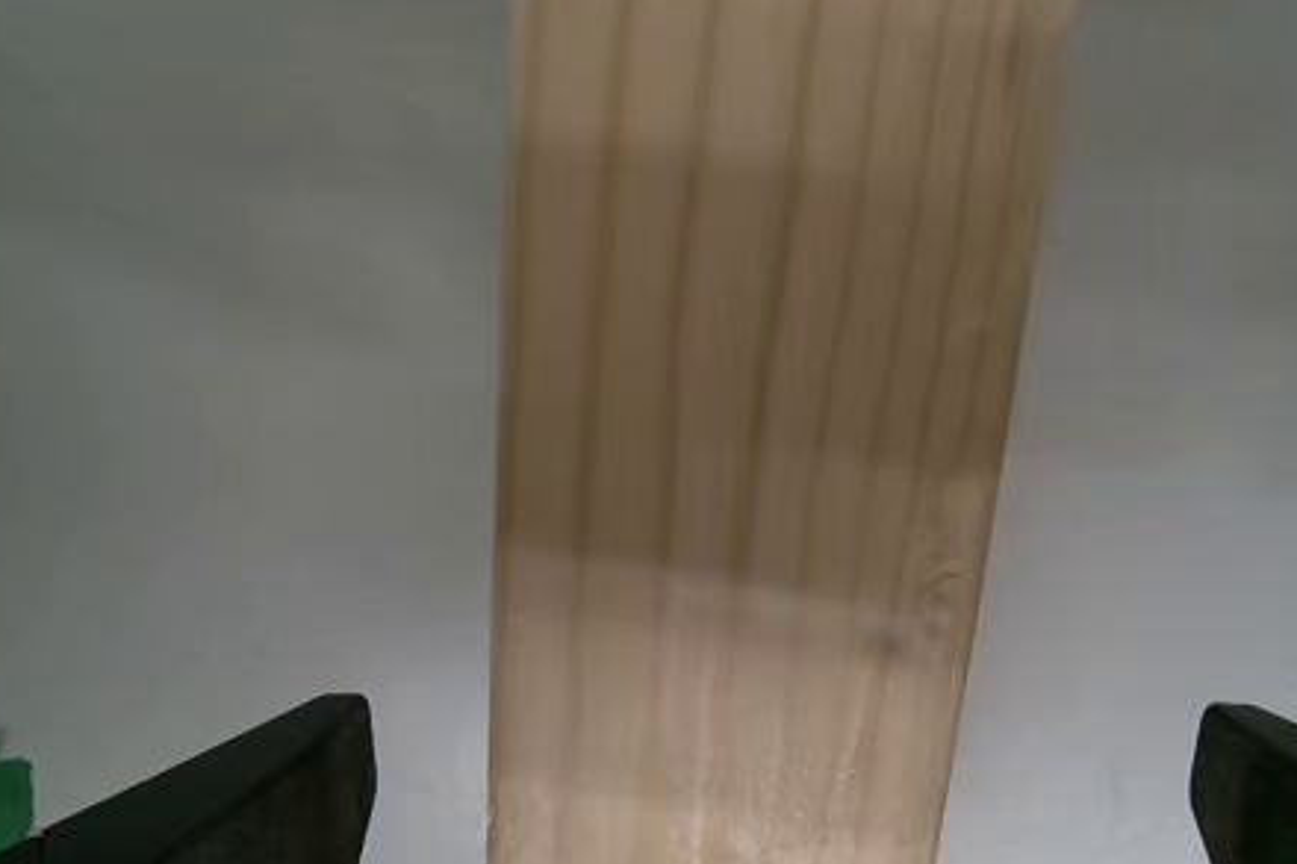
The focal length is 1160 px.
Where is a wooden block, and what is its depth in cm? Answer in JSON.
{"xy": [788, 33], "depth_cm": 7.3}
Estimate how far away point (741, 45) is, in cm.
7.3
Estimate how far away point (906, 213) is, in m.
0.075
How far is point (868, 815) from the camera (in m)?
0.087
